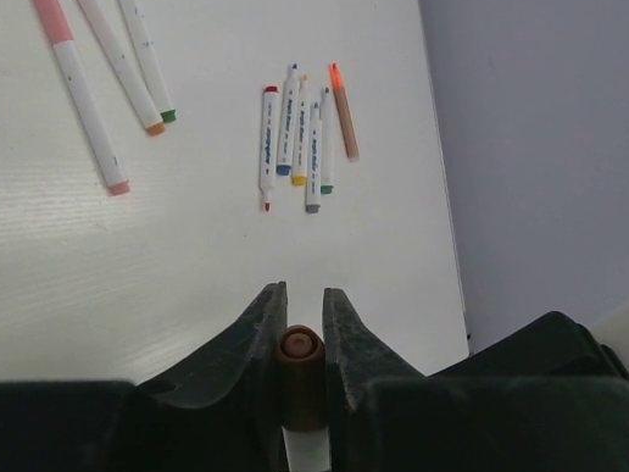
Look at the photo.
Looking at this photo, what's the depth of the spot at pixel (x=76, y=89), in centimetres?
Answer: 28.2 cm.
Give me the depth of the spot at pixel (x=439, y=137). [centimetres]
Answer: 75.6 cm.
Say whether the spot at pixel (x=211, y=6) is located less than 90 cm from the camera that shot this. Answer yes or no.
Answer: Yes.
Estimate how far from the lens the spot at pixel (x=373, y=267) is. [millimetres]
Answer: 541 mm.
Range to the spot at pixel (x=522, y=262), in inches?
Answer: 29.6 in.
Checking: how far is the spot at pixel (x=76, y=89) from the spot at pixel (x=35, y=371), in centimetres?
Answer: 16.1 cm.
